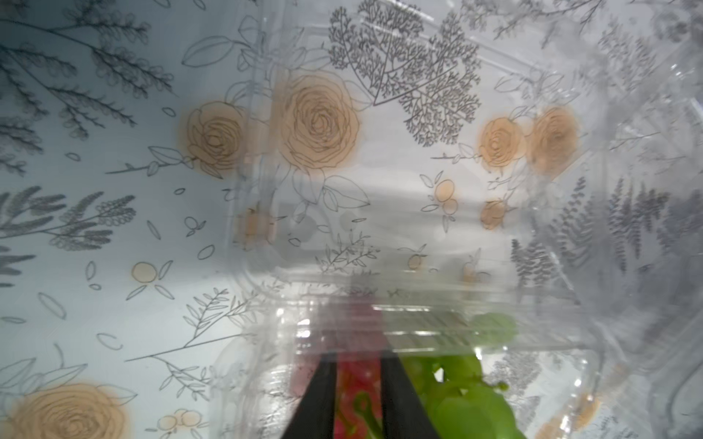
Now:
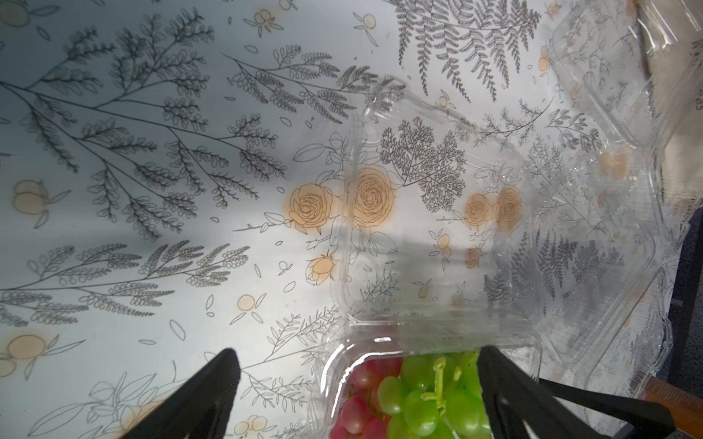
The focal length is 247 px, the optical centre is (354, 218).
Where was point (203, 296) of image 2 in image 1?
[79, 262]
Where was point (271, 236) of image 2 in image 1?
[166, 181]
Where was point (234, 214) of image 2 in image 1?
[101, 148]
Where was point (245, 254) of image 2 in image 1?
[130, 206]
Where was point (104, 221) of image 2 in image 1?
out of view
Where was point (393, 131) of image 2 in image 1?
[348, 13]
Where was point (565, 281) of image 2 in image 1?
[645, 250]
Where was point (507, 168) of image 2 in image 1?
[553, 75]
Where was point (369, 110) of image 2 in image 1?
out of view
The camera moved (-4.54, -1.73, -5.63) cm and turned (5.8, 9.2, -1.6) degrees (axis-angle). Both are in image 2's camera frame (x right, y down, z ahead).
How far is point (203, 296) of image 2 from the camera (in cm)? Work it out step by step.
Same point in image 1: (79, 262)
Lens distortion: small
Without the rotation = (79, 262) rotated by (-5.8, -9.2, 1.6) degrees = (-42, 292)
Disparity in x = -42 - 203 = -245 px
Pixels from centre = -42 - 354 = -396 px
Depth = (focal length × move right - pixels from centre × move ahead) / disparity = (247 × (-4.54) - (-396) × (-5.63)) / (-245) = (-1121.38 - 2229.48) / (-245) = -3350.86 / (-245) = 13.7 cm
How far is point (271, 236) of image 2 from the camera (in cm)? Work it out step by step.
Same point in image 1: (166, 181)
Lens distortion: small
Without the rotation = (166, 181) rotated by (-5.8, -9.2, 1.6) degrees = (98, 196)
Disparity in x = 98 - 271 = -173 px
Pixels from centre = 98 - 354 = -256 px
Depth = (focal length × move right - pixels from centre × move ahead) / disparity = (247 × (-4.54) - (-256) × (-5.63)) / (-173) = (-1121.38 - 1441.28) / (-173) = -2562.66 / (-173) = 14.8 cm
